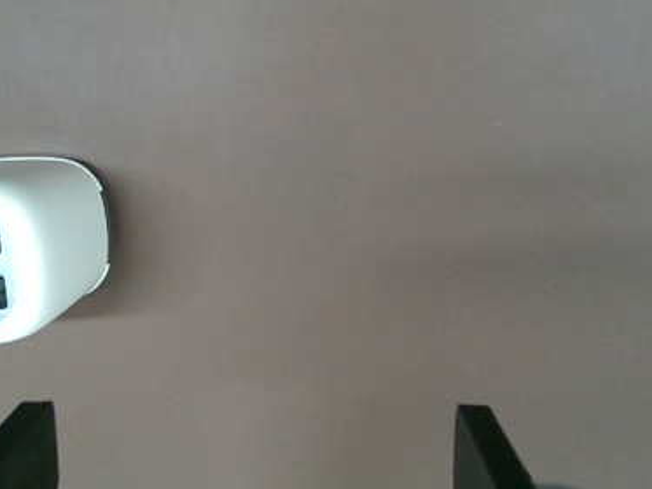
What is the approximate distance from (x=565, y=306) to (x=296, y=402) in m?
0.279

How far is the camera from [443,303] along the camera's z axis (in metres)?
0.667

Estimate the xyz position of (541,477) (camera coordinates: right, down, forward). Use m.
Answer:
(0.215, 0.233, 0.707)

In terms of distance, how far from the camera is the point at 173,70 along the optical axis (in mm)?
615

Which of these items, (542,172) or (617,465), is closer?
(542,172)

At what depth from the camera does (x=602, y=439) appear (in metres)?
0.699

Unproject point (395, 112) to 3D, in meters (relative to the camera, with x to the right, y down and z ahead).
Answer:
(0.065, -0.123, 0.627)

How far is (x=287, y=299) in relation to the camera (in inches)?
26.15

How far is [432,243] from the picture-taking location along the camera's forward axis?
0.654 m

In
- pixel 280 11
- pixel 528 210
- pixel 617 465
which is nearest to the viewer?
pixel 280 11

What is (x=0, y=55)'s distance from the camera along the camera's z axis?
610 millimetres

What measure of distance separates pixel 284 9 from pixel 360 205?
0.641 ft

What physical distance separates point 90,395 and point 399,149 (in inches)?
15.45

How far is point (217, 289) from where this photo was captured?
661 millimetres

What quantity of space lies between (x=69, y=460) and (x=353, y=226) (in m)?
0.378

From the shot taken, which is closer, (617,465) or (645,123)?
(645,123)

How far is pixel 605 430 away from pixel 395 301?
0.813 ft

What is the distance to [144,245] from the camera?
25.63 inches

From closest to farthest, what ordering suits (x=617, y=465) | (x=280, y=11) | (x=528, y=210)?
(x=280, y=11) < (x=528, y=210) < (x=617, y=465)

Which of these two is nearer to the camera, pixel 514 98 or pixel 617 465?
pixel 514 98

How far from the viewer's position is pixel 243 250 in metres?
0.653

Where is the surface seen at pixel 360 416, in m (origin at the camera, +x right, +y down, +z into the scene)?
(0.034, 0.170, 0.691)

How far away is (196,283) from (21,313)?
0.615ft
